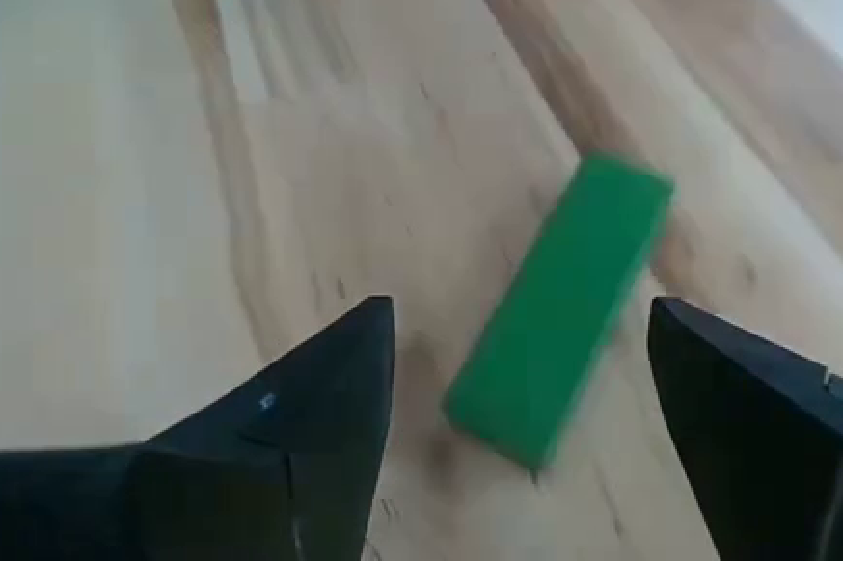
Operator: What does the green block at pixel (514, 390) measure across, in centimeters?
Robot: 2.3 centimeters
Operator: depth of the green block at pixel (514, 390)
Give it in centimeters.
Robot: 13.1 centimeters
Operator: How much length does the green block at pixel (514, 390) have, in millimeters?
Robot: 75 millimeters
